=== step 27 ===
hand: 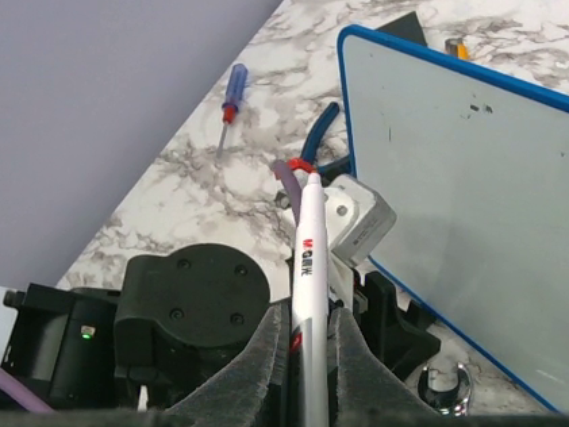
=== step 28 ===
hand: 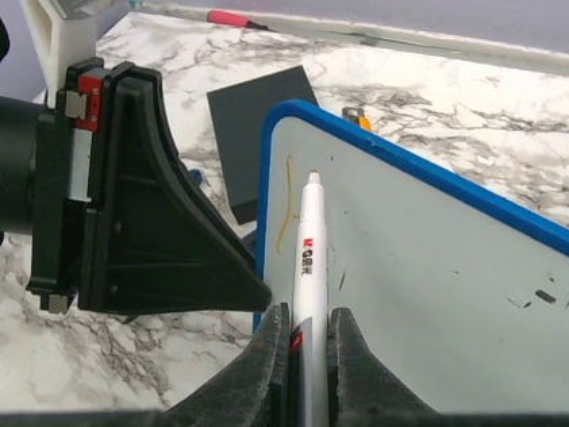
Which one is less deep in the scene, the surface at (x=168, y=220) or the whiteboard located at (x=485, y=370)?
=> the whiteboard located at (x=485, y=370)
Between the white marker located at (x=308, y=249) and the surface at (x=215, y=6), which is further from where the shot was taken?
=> the surface at (x=215, y=6)
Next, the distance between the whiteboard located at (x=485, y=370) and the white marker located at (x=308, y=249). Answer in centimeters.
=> 8.7cm
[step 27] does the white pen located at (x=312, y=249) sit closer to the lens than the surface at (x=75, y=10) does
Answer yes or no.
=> yes
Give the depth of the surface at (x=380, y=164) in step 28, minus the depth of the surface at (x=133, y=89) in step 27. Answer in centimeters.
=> -62.3cm
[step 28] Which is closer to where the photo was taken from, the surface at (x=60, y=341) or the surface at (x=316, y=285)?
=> the surface at (x=316, y=285)
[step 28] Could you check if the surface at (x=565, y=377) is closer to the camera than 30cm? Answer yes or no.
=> yes
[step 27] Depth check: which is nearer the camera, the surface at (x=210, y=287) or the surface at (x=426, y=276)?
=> the surface at (x=210, y=287)
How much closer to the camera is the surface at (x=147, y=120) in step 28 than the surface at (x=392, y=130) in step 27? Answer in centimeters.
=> 14.2cm
